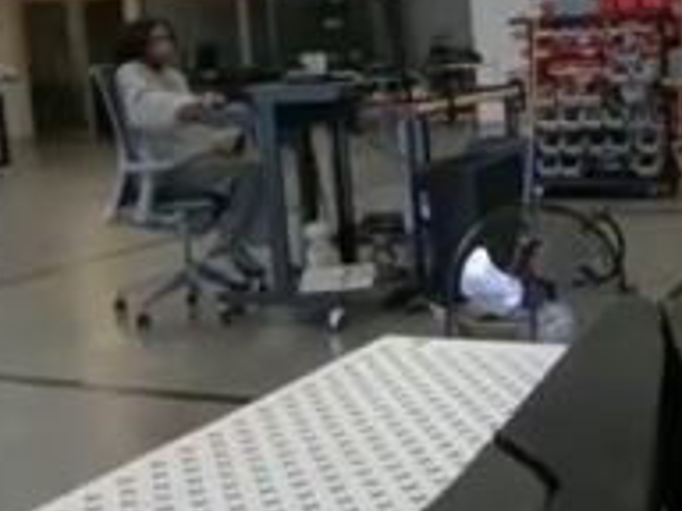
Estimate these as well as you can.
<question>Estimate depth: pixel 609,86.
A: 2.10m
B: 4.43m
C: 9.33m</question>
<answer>B</answer>
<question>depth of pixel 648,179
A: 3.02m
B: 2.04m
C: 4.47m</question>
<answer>C</answer>
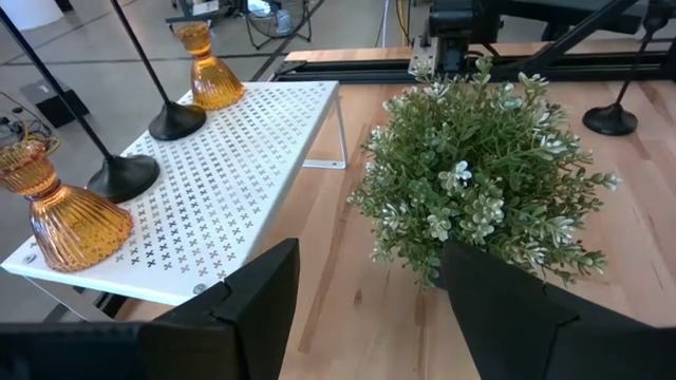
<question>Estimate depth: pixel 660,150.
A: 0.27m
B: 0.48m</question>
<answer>B</answer>
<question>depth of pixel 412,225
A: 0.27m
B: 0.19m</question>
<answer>A</answer>
